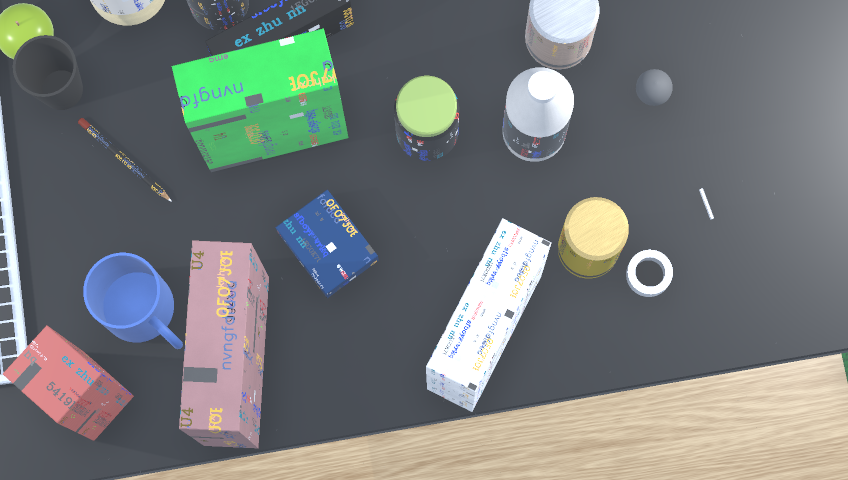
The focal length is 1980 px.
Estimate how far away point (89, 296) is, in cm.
205.0
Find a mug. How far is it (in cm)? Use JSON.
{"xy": [130, 299], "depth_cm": 213.5}
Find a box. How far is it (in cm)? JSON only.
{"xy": [224, 345], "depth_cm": 192.1}
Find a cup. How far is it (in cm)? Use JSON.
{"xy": [48, 71], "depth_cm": 217.4}
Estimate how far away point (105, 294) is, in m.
2.14
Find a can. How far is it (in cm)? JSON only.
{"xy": [561, 31], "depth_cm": 207.6}
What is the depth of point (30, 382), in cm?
191.5
